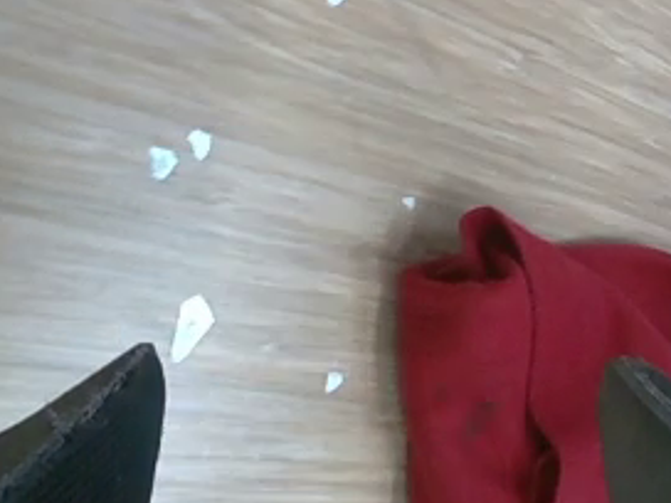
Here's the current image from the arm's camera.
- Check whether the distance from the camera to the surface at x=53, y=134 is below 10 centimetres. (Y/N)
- N
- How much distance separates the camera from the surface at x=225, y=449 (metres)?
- 0.253 metres
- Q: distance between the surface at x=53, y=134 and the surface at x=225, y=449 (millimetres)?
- 92 millimetres
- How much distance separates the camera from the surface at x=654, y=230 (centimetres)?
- 33.2 centimetres
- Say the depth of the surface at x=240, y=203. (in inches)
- 9.5 inches
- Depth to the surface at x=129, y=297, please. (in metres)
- 0.231 metres
